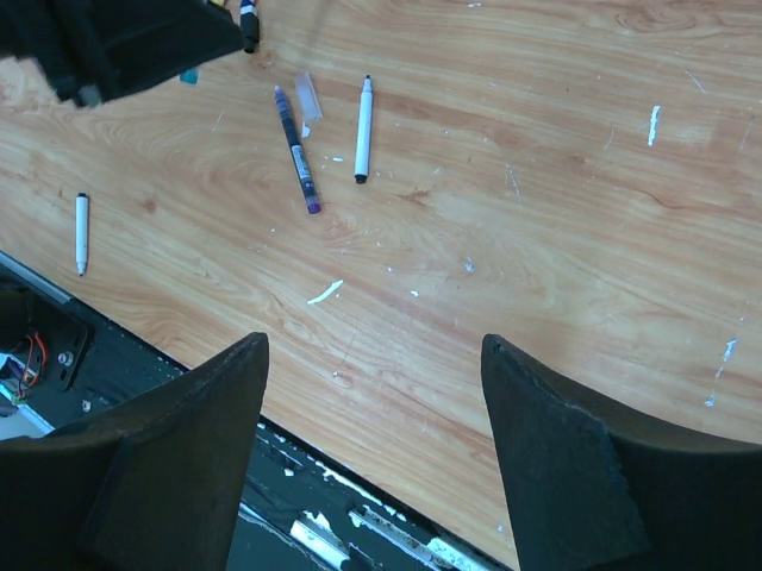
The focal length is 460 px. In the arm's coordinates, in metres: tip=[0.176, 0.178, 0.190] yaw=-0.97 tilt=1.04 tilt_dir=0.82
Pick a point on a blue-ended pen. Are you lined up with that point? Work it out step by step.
Blue-ended pen: pixel (281, 101)
Spot straight below the gripper: (459, 344)
Gap right in the picture ≈ -0.143 m
Gap up in the picture ≈ 0.201 m
Picture right, in the arm's axes = (cos(yaw), sin(yaw)) = (cos(-0.97), sin(-0.97)) = (0.565, -0.825)
Picture up, in the arm's axes = (-sin(yaw), cos(yaw)) = (0.825, 0.565)
Move = gap right * picture right + gap up * picture up = -0.143 * (0.565, -0.825) + 0.201 * (0.825, 0.565) = (0.085, 0.232) m
Target = tip + move = (0.176, 0.178) + (0.085, 0.232) = (0.261, 0.410) m
Length of the move = sqrt(0.085^2 + 0.232^2) = 0.247 m
Lined up (within 0.02 m)? 0.247 >= 0.02, so no
